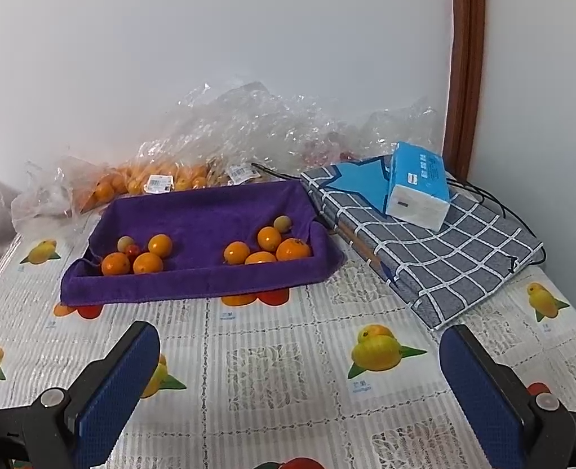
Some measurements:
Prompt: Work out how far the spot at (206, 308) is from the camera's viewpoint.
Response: Approximately 40.2 cm.

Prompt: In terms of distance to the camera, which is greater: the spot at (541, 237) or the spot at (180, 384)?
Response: The spot at (541, 237).

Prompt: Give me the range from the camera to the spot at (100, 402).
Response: Approximately 7.0 cm.

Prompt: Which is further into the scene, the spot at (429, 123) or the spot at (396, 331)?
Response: The spot at (429, 123).

